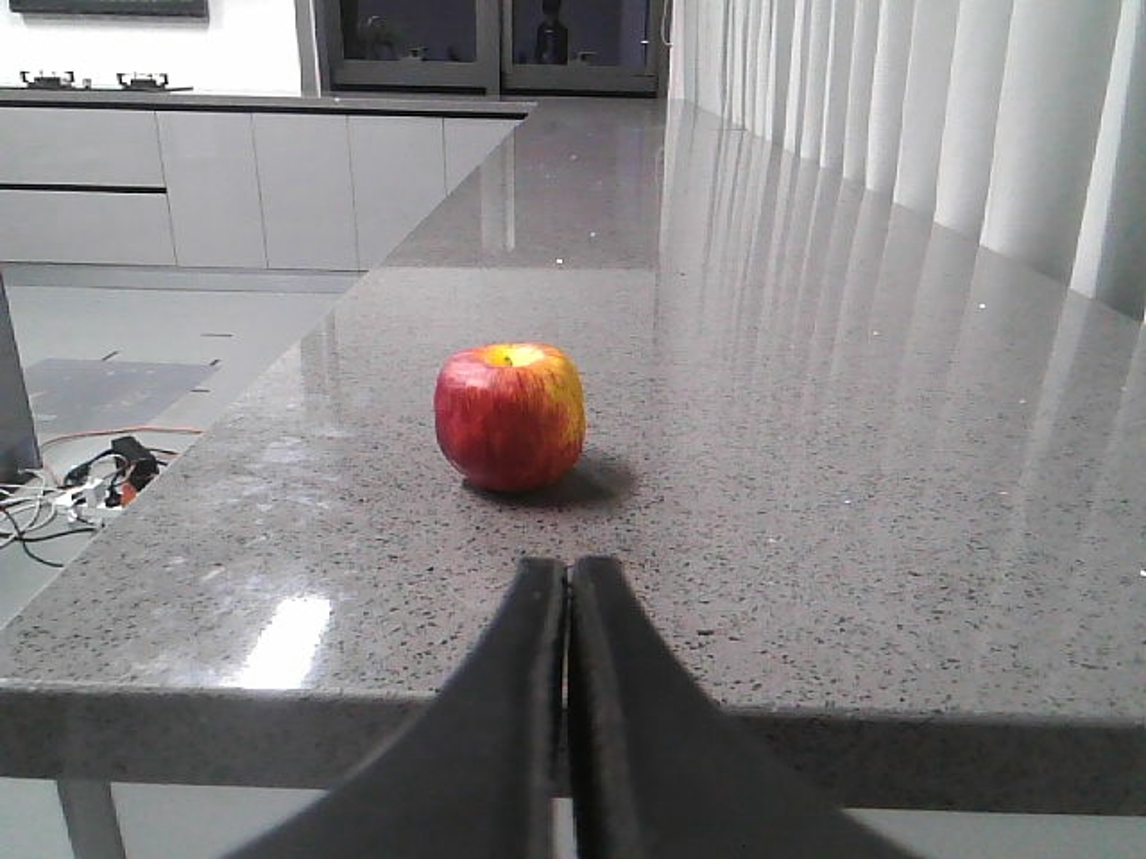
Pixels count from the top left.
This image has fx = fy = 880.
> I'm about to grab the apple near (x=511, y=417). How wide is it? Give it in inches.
roughly 2.7 inches
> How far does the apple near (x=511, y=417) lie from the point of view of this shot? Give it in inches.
roughly 15.3 inches
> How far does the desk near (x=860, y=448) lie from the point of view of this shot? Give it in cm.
roughly 48.0 centimeters
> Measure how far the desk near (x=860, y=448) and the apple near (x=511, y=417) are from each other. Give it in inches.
roughly 8.1 inches
